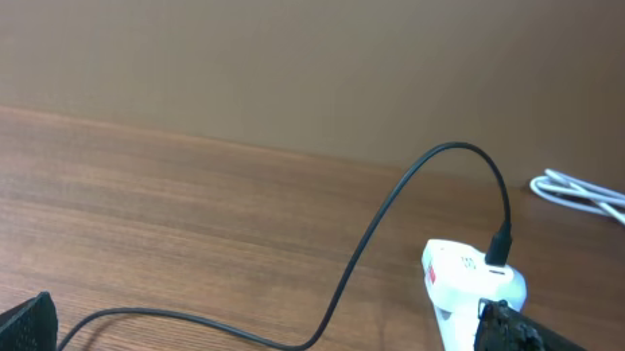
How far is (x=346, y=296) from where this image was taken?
0.38 metres

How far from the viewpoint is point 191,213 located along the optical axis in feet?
1.47

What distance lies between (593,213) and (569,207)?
30 millimetres

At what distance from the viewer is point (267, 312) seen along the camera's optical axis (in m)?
0.34

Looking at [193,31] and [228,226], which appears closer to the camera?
[228,226]

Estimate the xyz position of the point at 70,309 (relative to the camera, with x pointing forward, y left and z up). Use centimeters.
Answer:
(30.9, 17.9, -10.0)

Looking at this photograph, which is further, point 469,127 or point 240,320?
point 469,127

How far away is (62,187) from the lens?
44.4cm

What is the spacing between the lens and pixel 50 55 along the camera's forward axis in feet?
1.88

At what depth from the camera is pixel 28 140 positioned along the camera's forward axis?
52.5 cm

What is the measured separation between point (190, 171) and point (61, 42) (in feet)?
0.89

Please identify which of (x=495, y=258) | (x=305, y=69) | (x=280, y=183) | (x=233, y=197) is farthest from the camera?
(x=305, y=69)

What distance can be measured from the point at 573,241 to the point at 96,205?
0.53m

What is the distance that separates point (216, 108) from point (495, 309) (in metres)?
0.55

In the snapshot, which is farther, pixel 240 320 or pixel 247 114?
pixel 247 114

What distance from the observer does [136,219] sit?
0.42 metres

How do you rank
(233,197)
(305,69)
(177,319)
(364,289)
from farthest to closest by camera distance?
1. (305,69)
2. (233,197)
3. (364,289)
4. (177,319)

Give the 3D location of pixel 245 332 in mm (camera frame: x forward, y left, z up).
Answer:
(321, 50, -116)

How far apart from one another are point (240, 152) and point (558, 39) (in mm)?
420

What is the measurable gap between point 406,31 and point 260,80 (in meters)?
0.20

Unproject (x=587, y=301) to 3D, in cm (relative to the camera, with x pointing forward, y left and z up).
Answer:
(43.5, -25.4, -11.7)

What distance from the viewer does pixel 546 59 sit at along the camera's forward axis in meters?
0.56

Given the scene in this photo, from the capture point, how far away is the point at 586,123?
60.3 cm
